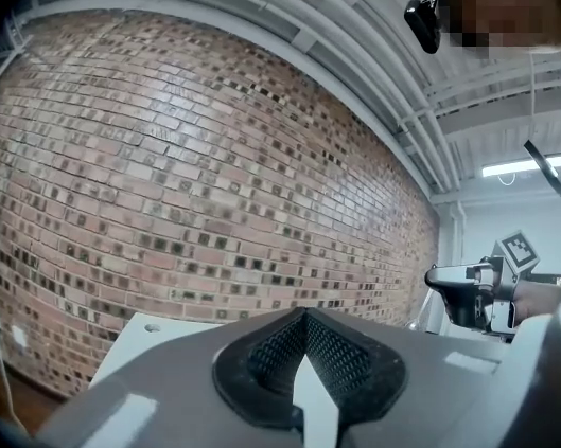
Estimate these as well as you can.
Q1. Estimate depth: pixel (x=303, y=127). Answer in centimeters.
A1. ~87.9 centimeters

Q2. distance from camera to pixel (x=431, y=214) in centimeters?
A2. ~197.7 centimeters

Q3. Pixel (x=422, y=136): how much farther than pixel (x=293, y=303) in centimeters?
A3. ~36.5 centimeters

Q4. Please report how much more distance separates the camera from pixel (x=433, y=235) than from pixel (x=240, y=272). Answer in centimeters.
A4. ~131.8 centimeters

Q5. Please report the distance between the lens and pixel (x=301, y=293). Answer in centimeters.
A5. ~79.8 centimeters

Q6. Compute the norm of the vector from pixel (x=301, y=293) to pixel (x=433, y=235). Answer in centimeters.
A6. ~274.1 centimeters

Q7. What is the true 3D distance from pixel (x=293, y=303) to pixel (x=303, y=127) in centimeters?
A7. ~100.4 centimeters

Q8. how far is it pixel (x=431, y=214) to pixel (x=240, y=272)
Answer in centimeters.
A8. ~298.0 centimeters

